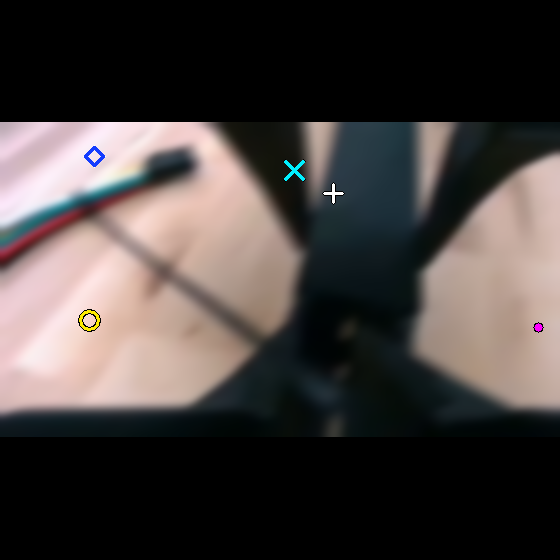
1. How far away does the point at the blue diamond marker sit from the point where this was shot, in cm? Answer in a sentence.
The z-distance from the camera to the point at the blue diamond marker is 28 centimeters.
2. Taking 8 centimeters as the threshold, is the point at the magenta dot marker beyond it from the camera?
yes
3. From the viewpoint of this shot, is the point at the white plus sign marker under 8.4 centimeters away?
no
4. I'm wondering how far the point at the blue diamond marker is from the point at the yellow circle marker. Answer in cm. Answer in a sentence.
The straight-line distance between the point at the yellow circle marker and the point at the blue diamond marker is 15 centimeters.
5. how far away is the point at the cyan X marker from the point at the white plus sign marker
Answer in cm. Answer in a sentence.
The actual distance between the point at the white plus sign marker and the point at the cyan X marker is close to 4 centimeters.
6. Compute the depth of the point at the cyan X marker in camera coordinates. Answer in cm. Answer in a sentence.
The point at the cyan X marker appears at a camera distance of 13 centimeters.
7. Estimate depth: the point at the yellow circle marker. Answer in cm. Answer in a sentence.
The estimated depth of the point at the yellow circle marker from the camera is 19 centimeters.
